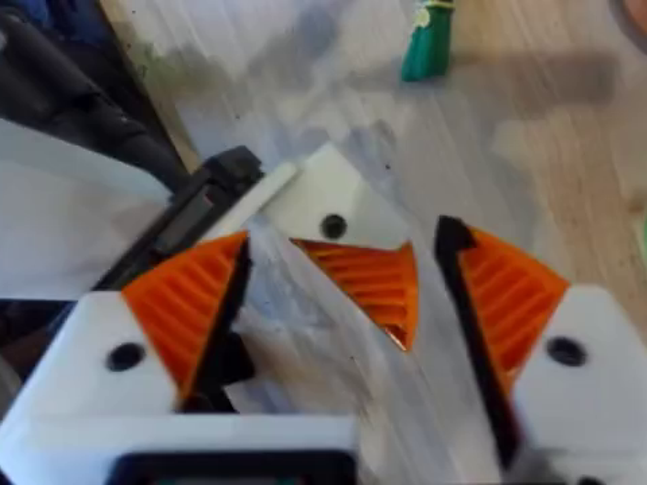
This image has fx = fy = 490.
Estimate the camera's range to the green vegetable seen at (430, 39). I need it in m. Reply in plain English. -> Roughly 0.325 m from the viewpoint.
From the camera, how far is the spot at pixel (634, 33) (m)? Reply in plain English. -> I'd say 0.320 m.
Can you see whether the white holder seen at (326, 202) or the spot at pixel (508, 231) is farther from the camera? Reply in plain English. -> The spot at pixel (508, 231), I'd say.
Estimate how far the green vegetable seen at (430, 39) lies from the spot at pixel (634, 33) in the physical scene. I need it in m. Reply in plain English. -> Estimated: 0.134 m.
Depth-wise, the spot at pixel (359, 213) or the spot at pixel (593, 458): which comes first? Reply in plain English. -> The spot at pixel (593, 458) is the nearer one.
